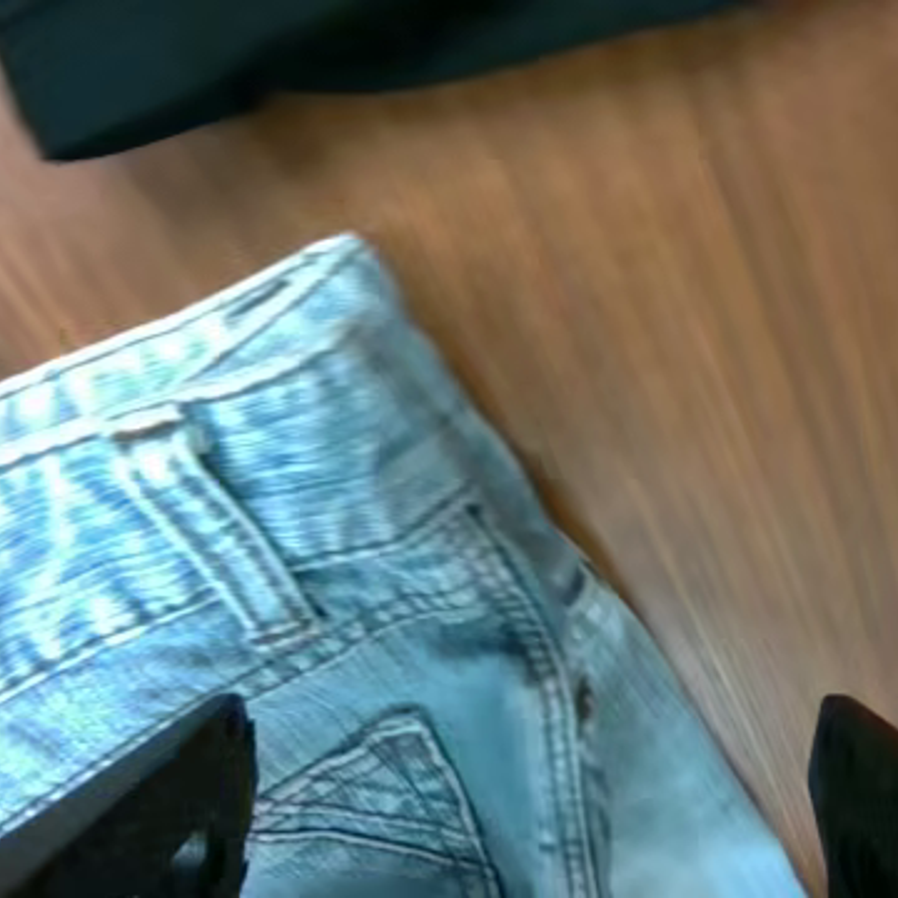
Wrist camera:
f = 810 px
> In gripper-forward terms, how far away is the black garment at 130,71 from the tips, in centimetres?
The black garment at 130,71 is 3.7cm ahead.
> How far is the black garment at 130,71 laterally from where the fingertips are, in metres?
Should be 0.049m left.
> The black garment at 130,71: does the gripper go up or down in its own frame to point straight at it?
Go up.
